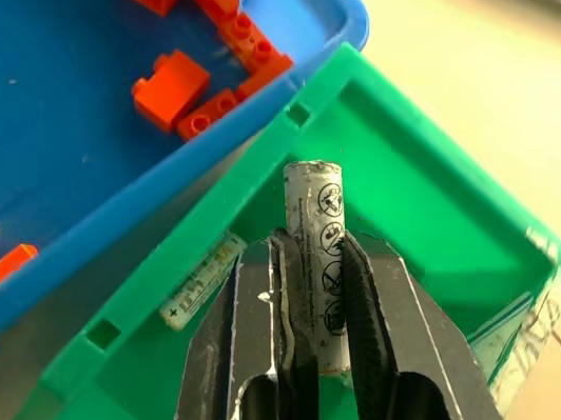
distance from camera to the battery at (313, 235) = 3.6 in
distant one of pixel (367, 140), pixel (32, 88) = pixel (32, 88)
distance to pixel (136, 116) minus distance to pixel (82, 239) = 2.6 in
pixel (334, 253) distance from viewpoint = 3.6 in
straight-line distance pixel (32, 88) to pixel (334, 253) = 6.5 in
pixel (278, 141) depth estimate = 5.0 in
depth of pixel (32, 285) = 4.6 in
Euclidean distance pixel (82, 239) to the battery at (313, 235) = 2.9 in
